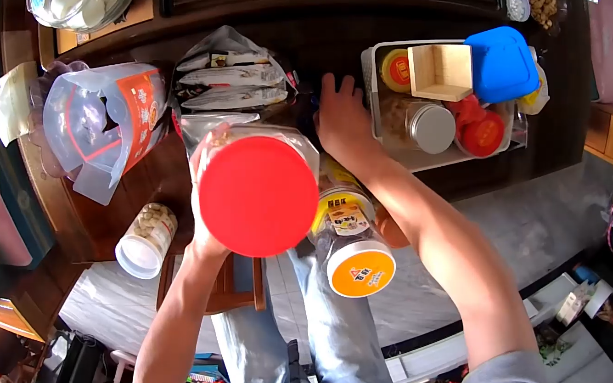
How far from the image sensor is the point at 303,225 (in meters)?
0.209

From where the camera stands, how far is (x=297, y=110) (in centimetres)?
44.0

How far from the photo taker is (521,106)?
18.90 inches

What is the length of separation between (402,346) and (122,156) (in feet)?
7.691

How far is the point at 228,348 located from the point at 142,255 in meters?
0.342

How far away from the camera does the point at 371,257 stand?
0.277 m

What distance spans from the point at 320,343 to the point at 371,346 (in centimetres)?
11.6

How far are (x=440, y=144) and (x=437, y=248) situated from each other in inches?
5.47

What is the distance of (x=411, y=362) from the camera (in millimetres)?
1645

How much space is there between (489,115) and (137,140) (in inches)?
20.63

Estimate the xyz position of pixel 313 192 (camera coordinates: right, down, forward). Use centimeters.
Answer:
(0.5, 0.1, 20.9)

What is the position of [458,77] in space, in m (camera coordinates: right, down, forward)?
(0.227, -0.168, 0.353)

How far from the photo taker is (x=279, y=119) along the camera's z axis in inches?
15.80

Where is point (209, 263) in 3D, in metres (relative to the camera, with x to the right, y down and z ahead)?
(-0.125, 0.094, 0.344)

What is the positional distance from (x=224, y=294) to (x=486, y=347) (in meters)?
0.611

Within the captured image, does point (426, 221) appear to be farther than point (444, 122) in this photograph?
No

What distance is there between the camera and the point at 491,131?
1.313 ft

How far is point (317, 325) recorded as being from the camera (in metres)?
0.610

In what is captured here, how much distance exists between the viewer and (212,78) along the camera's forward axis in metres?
0.376
